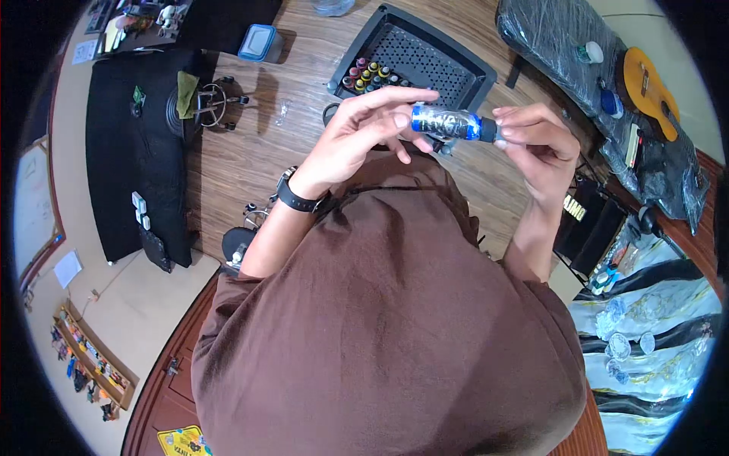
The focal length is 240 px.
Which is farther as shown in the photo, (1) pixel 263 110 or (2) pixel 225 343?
(1) pixel 263 110

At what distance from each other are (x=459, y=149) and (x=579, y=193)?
107.5 cm

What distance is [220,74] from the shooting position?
3.283 ft

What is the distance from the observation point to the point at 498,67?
104.3cm

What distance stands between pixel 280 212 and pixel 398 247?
0.506ft

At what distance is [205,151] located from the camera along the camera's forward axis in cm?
125.3

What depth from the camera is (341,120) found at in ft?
0.680

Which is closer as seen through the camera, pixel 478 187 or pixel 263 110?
pixel 263 110

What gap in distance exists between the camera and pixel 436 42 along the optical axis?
1.574 feet

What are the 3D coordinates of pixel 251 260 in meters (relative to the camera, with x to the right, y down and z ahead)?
(-0.174, 0.050, 0.300)

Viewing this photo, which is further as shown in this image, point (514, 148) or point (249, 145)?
point (249, 145)

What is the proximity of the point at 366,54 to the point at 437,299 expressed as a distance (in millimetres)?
619

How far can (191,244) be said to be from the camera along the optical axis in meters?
1.564

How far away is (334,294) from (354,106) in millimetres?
171

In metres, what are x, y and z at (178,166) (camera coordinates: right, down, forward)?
(-1.359, -0.415, 1.174)

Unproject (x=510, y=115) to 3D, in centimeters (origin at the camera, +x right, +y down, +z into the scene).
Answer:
(12.9, -10.4, 17.6)

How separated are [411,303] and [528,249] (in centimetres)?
22.7

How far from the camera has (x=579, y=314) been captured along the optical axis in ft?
3.942

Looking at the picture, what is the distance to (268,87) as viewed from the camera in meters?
1.110

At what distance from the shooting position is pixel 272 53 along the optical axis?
0.977 metres

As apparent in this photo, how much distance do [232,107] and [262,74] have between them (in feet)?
0.925
